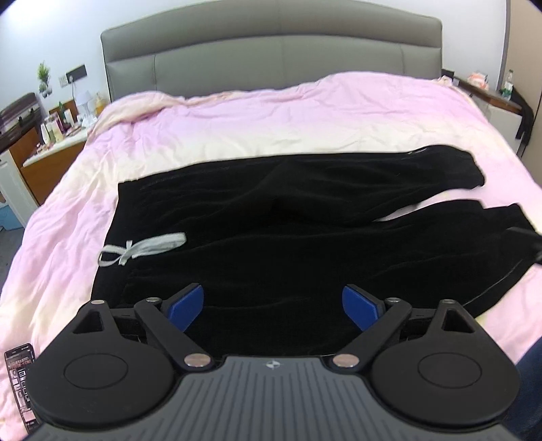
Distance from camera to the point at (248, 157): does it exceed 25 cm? yes
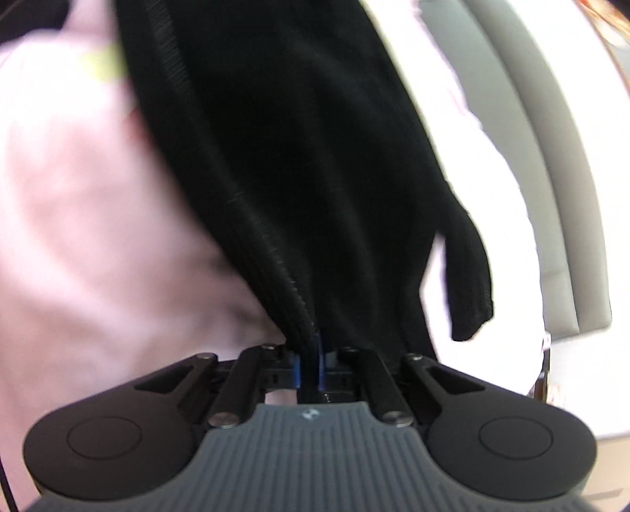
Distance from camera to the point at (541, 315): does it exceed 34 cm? yes
